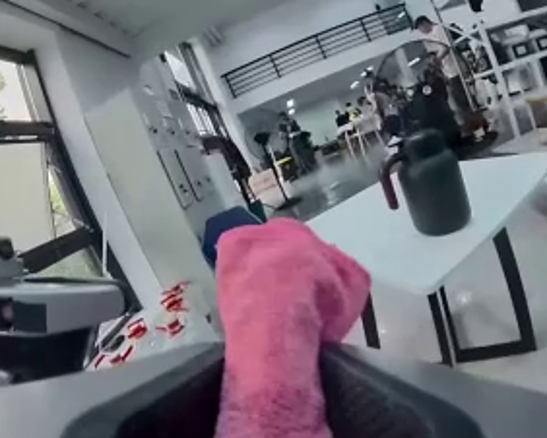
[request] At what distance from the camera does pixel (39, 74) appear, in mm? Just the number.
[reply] 1749
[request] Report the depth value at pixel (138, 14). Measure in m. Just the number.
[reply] 2.421
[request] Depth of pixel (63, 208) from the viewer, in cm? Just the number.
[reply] 194.0
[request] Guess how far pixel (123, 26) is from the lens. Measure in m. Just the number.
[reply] 2.475
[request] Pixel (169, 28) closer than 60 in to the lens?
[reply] No.
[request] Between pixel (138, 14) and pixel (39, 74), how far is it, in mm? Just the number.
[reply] 1261
